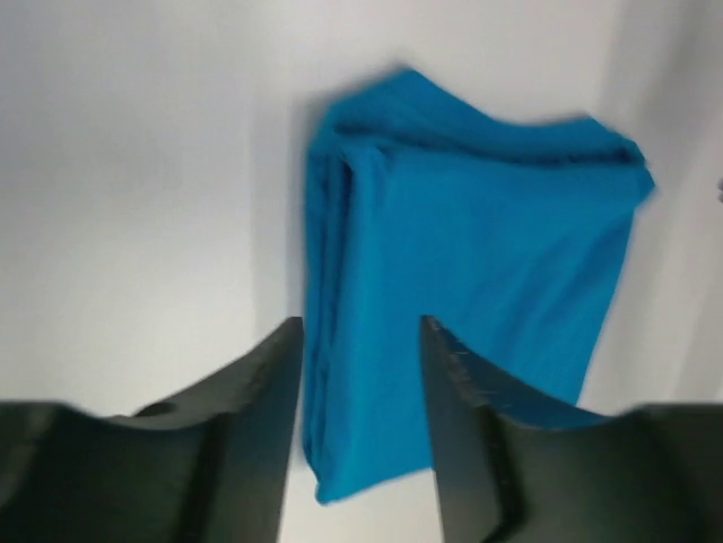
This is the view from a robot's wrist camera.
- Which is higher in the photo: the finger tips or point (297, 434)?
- The finger tips.
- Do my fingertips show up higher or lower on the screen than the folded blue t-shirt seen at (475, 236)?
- Lower.
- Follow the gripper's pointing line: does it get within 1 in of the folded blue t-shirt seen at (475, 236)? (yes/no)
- No.
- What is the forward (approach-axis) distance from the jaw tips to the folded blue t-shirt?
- Approximately 3.1 in.
